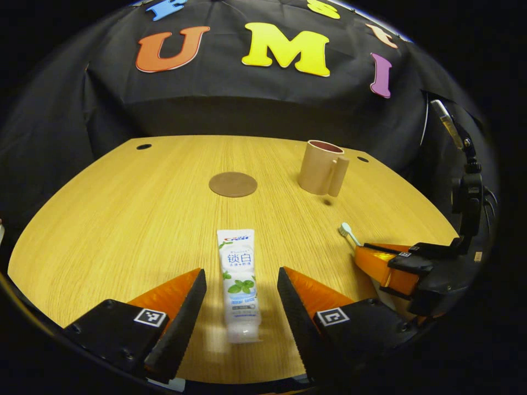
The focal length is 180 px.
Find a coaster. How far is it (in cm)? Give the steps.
Location: (233, 185)
Endpoints: (208, 184), (257, 184)
Size in the image = 257 − 208 = 49 px
True size ≈ 8.9 cm
Distance = focal length × true size ÷ size in the image = 180 × 8.9 ÷ 49 = 32.7 cm
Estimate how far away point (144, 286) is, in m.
0.141
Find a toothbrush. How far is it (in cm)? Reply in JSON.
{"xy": [347, 231], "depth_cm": 21.7}
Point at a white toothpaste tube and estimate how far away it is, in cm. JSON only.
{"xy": [240, 285], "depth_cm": 14.7}
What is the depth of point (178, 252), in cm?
18.6
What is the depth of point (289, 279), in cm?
12.2
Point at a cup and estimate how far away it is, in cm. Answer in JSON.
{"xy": [321, 167], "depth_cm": 26.9}
